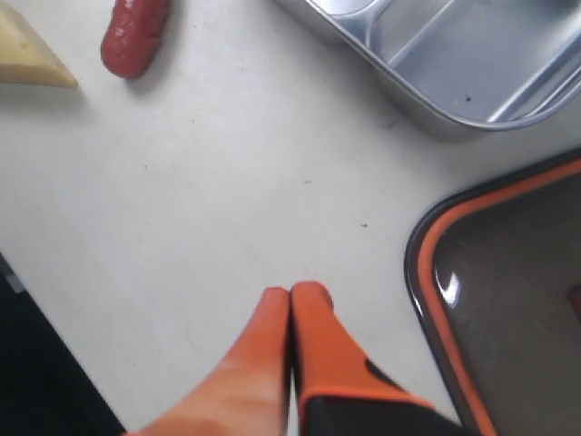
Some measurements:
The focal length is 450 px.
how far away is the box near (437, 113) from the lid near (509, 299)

roughly 4.1 inches

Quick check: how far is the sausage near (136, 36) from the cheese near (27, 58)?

That's roughly 2.4 inches.

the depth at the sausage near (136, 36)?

Its depth is about 10.0 inches.

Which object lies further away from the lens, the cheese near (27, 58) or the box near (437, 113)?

The farther one is the cheese.

